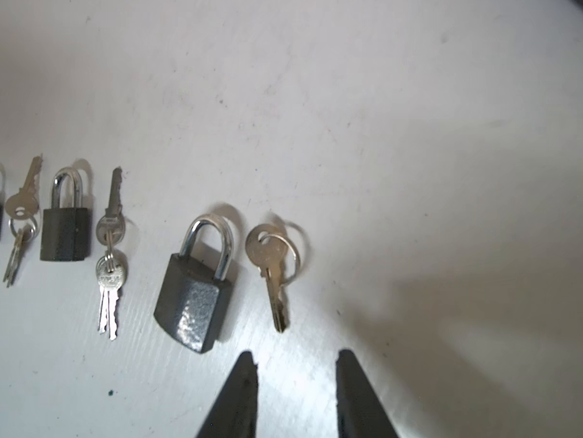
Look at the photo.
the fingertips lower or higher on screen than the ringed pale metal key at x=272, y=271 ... lower
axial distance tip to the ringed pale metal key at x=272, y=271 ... 42 millimetres
